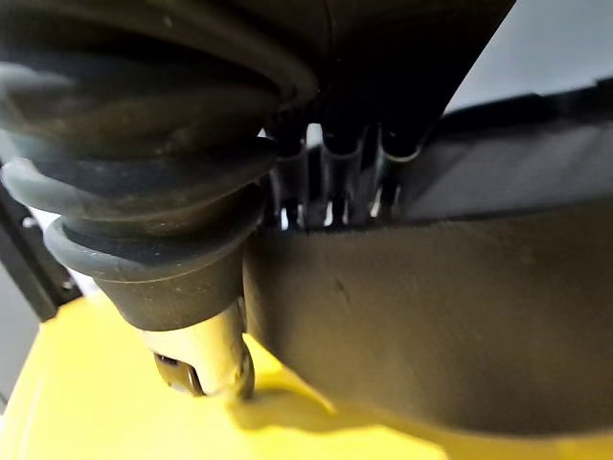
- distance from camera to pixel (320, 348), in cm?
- Approximately 10.2 cm
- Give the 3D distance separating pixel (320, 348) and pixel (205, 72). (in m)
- Approximately 0.089 m
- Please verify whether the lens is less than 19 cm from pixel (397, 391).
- Yes
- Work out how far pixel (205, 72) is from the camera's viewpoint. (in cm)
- Approximately 4.4 cm
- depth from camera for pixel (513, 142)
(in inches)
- Approximately 6.7 in
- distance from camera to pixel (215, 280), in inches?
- Approximately 2.7 in
